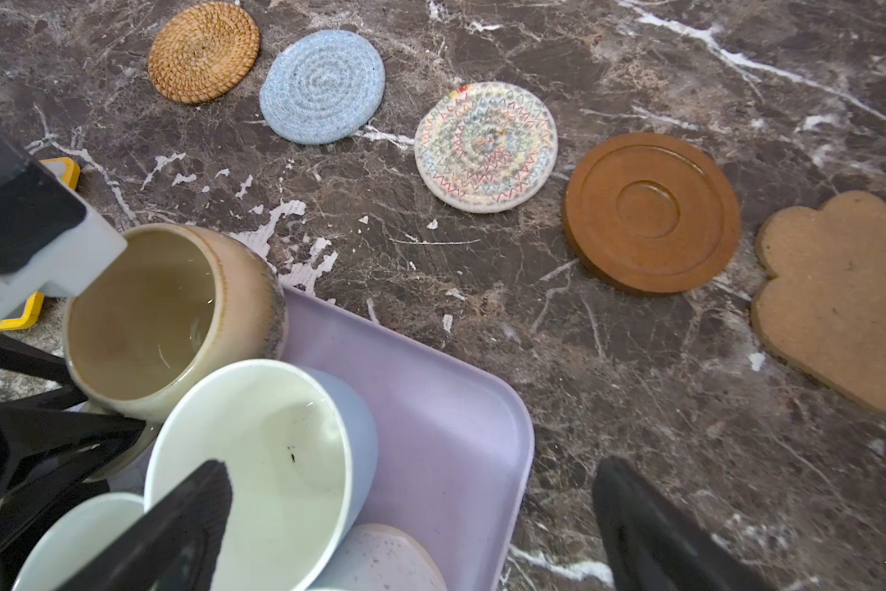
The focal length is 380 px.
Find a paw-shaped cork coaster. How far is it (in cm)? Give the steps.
Location: (852, 309)
Endpoints: (851, 191), (851, 398)
Size in the image = 398 − 191 = 207 px
Actual size ≈ 12.4 cm
Depth = focal length × actual size ÷ size in the image = 380 × 12.4 ÷ 207 = 22.8 cm
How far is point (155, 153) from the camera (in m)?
0.327
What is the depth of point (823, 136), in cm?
26.5
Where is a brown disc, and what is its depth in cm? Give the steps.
Location: (649, 211)
Endpoints: (644, 291), (660, 134)
Size in the image = √((660 − 644)² + (291 − 134)²) = 158 px
Actual size ≈ 10.9 cm
Depth = focal length × actual size ÷ size in the image = 380 × 10.9 ÷ 158 = 26.2 cm
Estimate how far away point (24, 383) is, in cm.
28.1
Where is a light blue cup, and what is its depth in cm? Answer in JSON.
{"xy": [264, 400], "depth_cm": 19.4}
